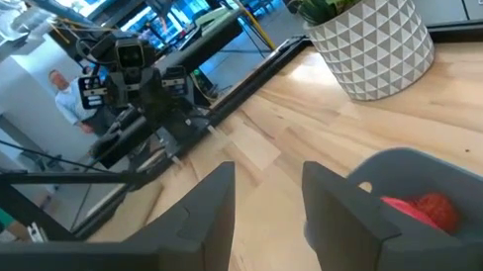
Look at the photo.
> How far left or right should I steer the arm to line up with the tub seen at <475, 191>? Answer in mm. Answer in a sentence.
Centering the tool tip on the tub seen at <475, 191> calls for a sideways translation of 128 millimeters right.
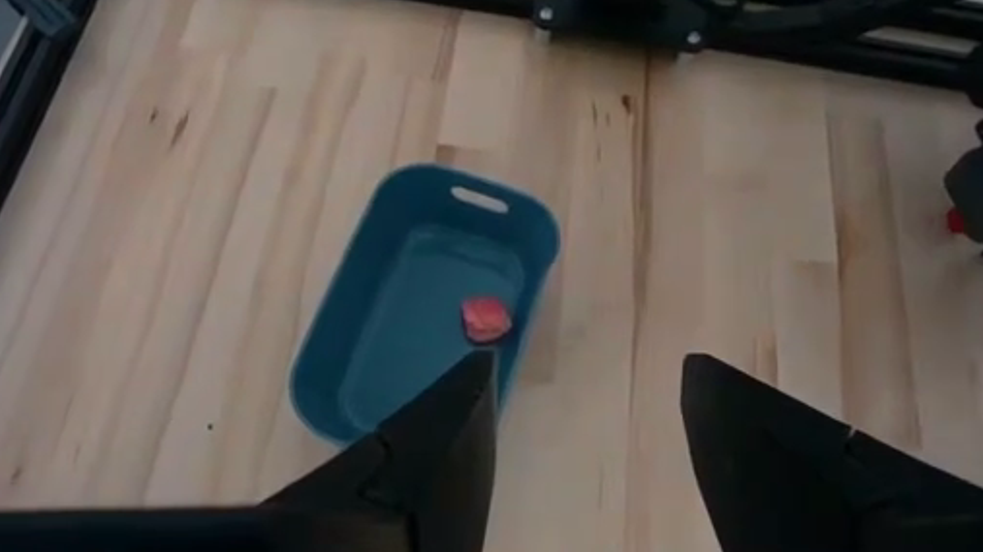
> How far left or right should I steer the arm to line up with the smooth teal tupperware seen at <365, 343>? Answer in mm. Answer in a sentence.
Centering the tool tip on the smooth teal tupperware seen at <365, 343> calls for a sideways translation of 109 millimeters left.
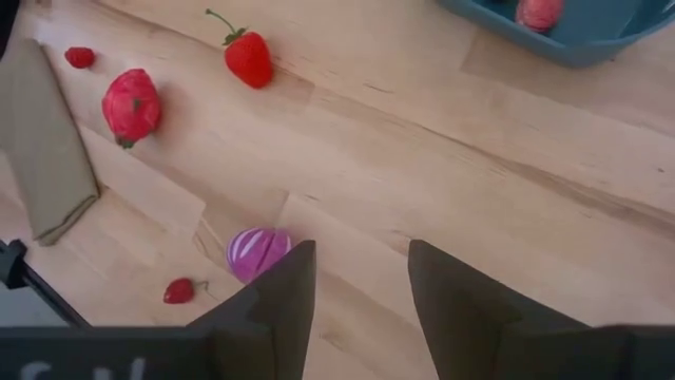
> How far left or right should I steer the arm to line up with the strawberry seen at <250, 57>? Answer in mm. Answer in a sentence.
Centering the tool tip on the strawberry seen at <250, 57> calls for a sideways translation of 80 millimeters left.
